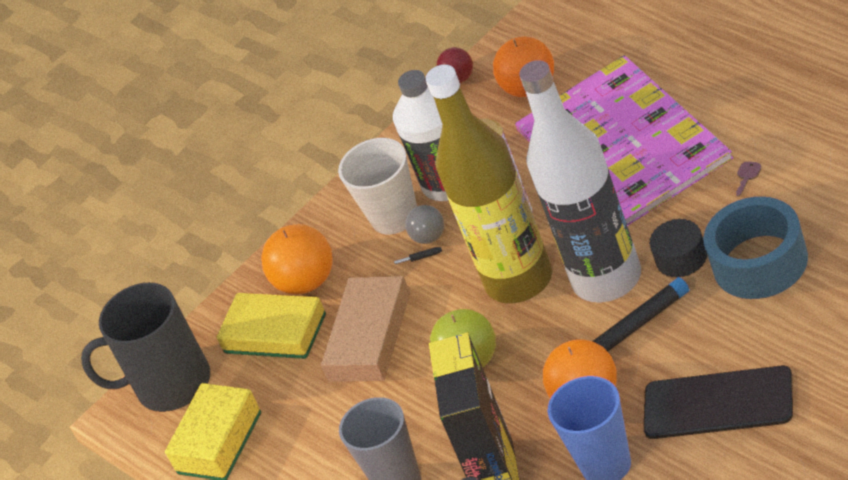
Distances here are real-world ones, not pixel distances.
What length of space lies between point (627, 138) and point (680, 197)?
0.109m

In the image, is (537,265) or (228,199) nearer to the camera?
(537,265)

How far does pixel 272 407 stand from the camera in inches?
112.00

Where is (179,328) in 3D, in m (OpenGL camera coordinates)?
(-0.258, -0.093, -2.835)

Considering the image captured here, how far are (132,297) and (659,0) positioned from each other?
28.24 inches

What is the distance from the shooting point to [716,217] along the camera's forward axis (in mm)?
2782

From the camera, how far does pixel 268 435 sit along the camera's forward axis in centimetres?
281.9

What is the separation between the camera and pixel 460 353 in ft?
8.482

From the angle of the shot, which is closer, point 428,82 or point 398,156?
point 428,82

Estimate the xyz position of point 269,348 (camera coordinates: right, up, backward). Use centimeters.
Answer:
(-16.6, -11.6, -288.5)

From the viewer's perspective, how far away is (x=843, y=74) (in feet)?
9.659

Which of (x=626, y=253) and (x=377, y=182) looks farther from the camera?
(x=377, y=182)

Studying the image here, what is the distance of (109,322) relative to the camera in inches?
112.73

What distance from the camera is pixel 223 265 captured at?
403.8 cm

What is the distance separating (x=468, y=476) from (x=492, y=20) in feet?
5.737

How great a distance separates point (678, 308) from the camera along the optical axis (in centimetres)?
277.7

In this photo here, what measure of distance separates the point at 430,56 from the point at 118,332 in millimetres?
1446
